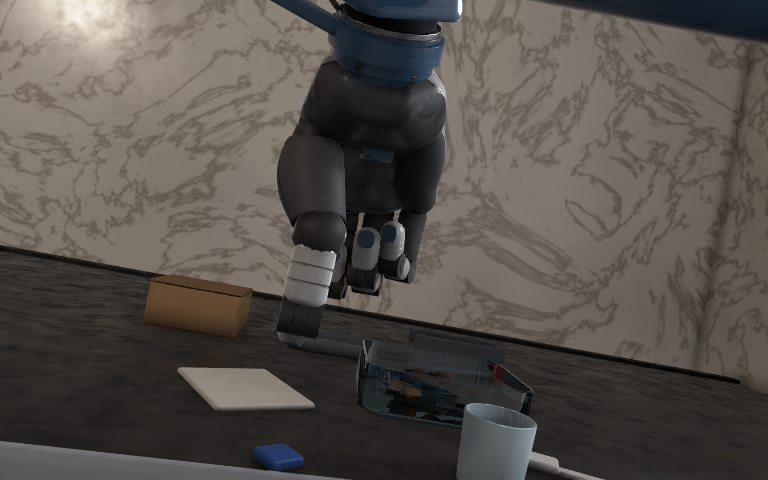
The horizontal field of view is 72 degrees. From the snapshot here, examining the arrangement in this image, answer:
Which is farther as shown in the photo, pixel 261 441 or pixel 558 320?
pixel 558 320

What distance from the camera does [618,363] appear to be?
51.76 inches

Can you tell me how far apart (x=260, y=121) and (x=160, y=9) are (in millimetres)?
398

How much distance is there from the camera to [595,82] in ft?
4.987

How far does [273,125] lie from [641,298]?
114.6 centimetres

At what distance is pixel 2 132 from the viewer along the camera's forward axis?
140.0cm

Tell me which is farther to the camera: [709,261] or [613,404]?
[709,261]

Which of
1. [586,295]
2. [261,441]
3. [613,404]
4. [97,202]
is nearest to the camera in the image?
[261,441]

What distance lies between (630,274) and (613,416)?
35.22 inches

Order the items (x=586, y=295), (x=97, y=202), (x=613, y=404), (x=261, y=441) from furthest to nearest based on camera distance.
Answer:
1. (x=586, y=295)
2. (x=97, y=202)
3. (x=613, y=404)
4. (x=261, y=441)

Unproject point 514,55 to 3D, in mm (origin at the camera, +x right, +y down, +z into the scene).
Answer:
(368, -520, 1503)

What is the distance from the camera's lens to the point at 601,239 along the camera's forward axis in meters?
1.518

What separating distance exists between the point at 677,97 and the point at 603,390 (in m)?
1.030

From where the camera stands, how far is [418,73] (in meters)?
0.292

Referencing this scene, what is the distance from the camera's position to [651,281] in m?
1.528

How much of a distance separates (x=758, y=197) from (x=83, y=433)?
1.613 metres

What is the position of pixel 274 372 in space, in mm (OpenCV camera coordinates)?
(-129, 156, 627)

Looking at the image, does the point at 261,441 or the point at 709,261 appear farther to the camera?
the point at 709,261

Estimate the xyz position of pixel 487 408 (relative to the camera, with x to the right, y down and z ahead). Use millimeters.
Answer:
(86, 139, 441)

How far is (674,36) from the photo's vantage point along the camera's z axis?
1538 millimetres

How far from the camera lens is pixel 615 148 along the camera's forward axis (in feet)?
4.996

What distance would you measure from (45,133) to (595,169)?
4.932ft

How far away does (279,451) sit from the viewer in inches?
15.13
